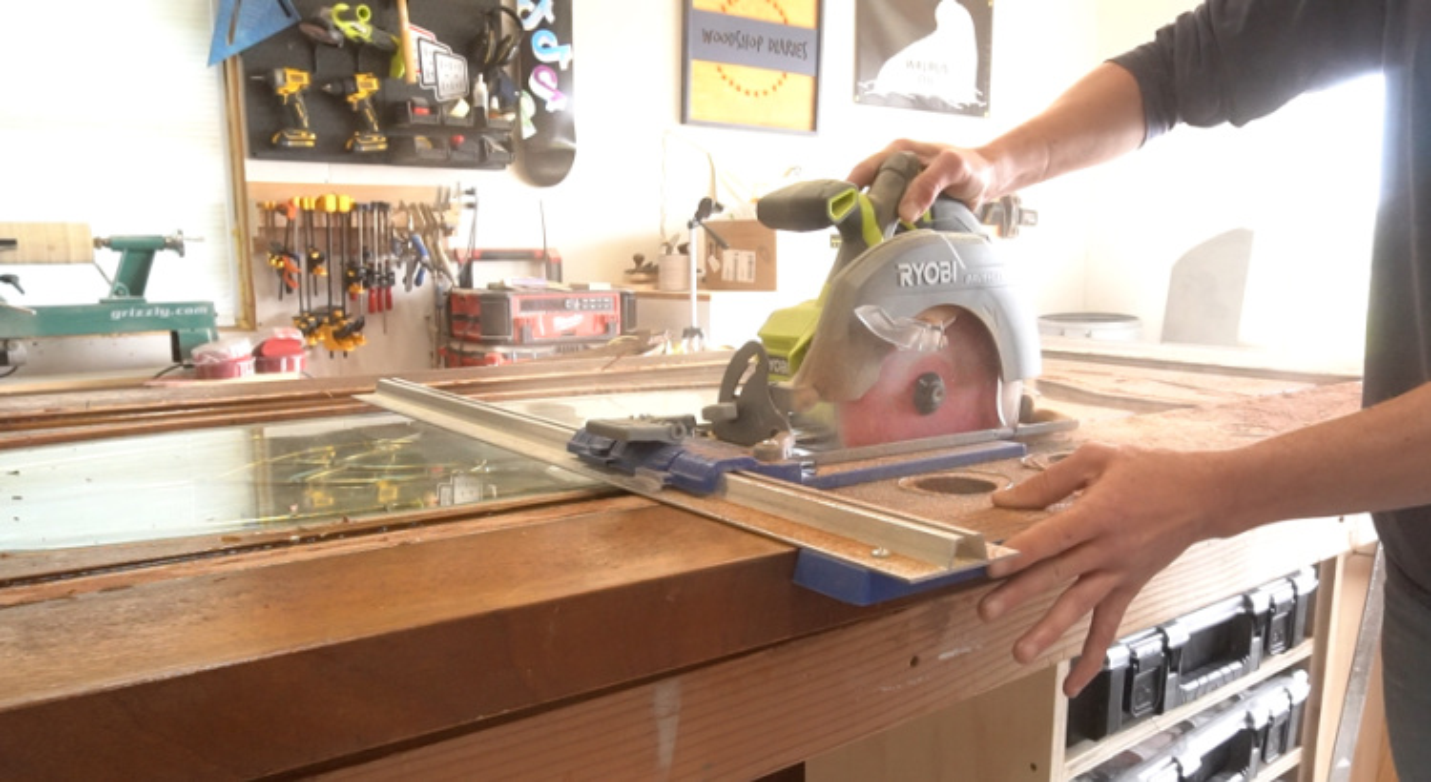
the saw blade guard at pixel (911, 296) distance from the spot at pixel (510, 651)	50 centimeters
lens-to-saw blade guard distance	106 centimeters
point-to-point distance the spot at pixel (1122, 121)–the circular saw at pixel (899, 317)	42 centimeters
